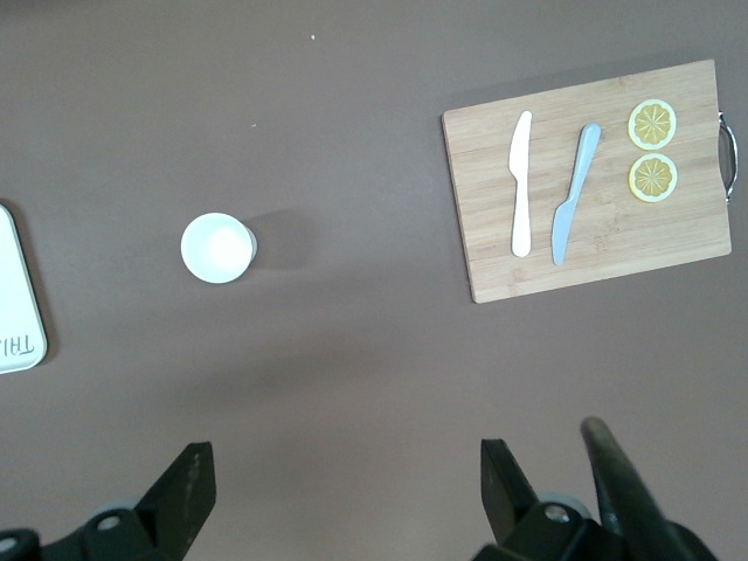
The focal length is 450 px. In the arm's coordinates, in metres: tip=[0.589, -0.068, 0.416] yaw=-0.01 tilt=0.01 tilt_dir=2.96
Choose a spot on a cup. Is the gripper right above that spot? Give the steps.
Cup: pixel (219, 246)
Spot straight below the gripper: (369, 291)
Gap right in the image ≈ -0.174 m
Gap up in the image ≈ 0.062 m
Image right, in the arm's axes = (cos(yaw), sin(yaw)) = (cos(-0.01), sin(-0.01)) = (1.000, -0.010)
Image up, in the arm's axes = (-sin(yaw), cos(yaw)) = (0.010, 1.000)
Move = gap right × image right + gap up × image up = -0.174 × (1.000, -0.010) + 0.062 × (0.010, 1.000) = (-0.173, 0.064) m
Target = tip + move = (0.589, -0.068) + (-0.173, 0.064) = (0.416, -0.004) m
Distance to move = √((-0.173)² + 0.064²) = 0.184 m
Lined up (within 0.02 m)? 0.184 ≥ 0.02, so no
